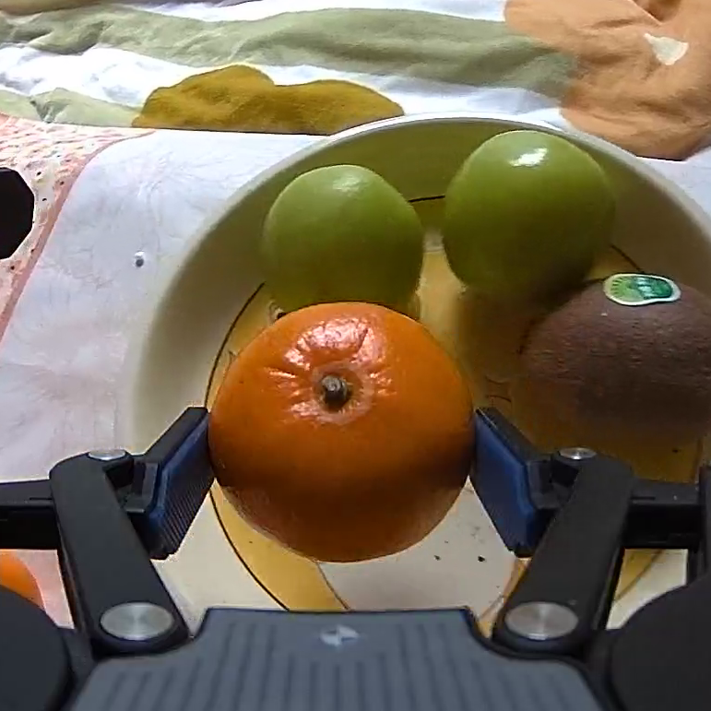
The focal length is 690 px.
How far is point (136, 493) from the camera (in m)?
0.096
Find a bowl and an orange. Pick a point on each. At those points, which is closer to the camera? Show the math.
Bowl: pixel (211, 305), depth: about 23.7 cm
Orange: pixel (338, 422), depth: about 11.7 cm
Depths: 11.7 < 23.7
Closer to the camera: orange
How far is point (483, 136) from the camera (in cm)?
24.3
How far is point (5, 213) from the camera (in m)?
0.126
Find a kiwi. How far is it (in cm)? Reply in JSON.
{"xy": [646, 368], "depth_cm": 16.9}
